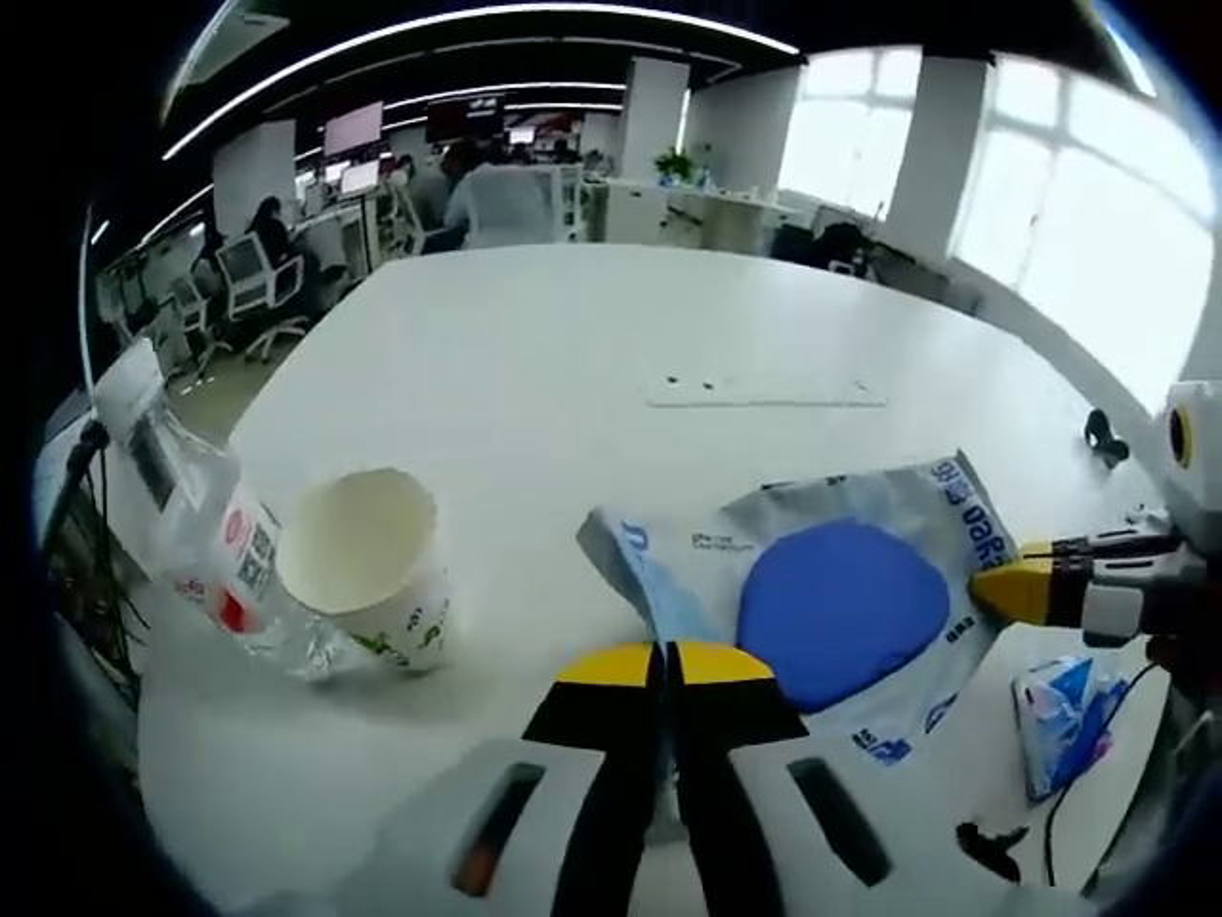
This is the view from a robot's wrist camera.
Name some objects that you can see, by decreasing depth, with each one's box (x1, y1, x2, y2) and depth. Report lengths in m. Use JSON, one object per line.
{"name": "green potted plant", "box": [655, 147, 697, 185], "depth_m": 2.644}
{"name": "white office chair", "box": [454, 166, 567, 248], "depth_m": 1.497}
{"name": "blue oval object", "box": [737, 520, 949, 713], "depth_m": 0.140}
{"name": "white paper cup", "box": [277, 468, 451, 671], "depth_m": 0.123}

